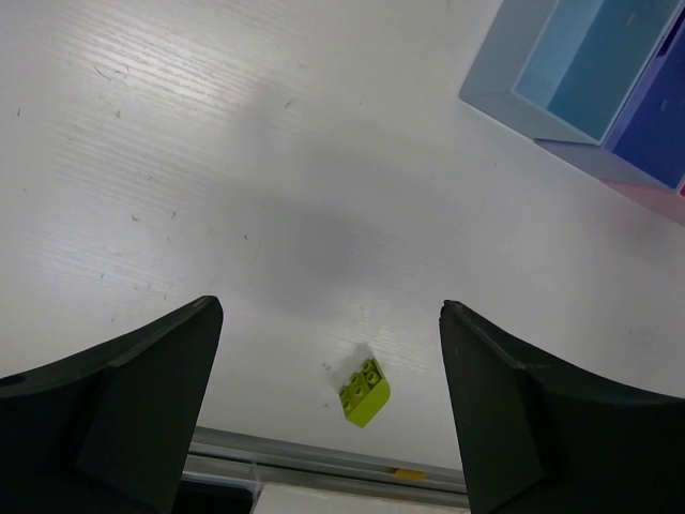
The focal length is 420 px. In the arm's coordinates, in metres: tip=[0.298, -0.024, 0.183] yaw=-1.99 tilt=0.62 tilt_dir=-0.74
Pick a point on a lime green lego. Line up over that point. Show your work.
Lime green lego: at (365, 395)
Going straight down, the gripper lands at: (285, 216)
Offset right in the image ~ 0.059 m
Offset up in the image ~ -0.147 m
Image right, in the arm's axes = (cos(yaw), sin(yaw)) = (cos(-1.99), sin(-1.99)) = (-0.407, -0.913)
Image up, in the arm's axes = (-sin(yaw), cos(yaw)) = (0.913, -0.407)
Move = offset right * image right + offset up * image up = 0.059 * (-0.407, -0.913) + (-0.147) * (0.913, -0.407) = (-0.158, 0.006) m
Goal = tip + move = (0.298, -0.024) + (-0.158, 0.006) = (0.140, -0.018) m
Length of the move = sqrt((-0.158)**2 + 0.006**2) = 0.158 m
Already lined up (within 0.02 m)? 0.158 >= 0.02, so no
